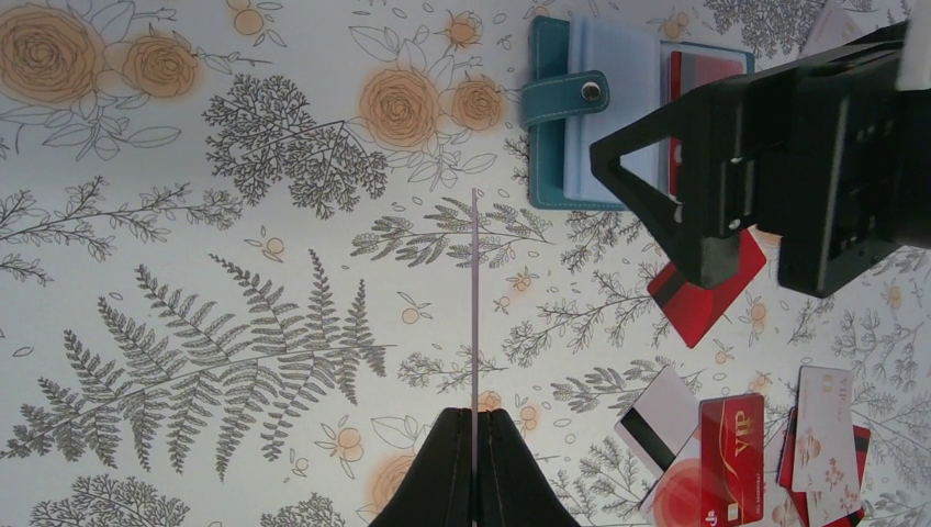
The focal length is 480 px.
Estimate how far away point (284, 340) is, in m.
0.22
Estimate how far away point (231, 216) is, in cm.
21.5
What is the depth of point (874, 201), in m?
0.14
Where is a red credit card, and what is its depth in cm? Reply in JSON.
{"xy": [731, 414], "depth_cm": 31.0}
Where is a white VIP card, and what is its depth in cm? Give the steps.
Position in the image: (826, 450)
Opposite edges: (825, 368), (825, 490)
Size in the image = 490 - 368 = 122 px
True size ≈ 8.6 cm
Depth = focal length * true size / size in the image = 480 * 8.6 / 122 = 33.8 cm
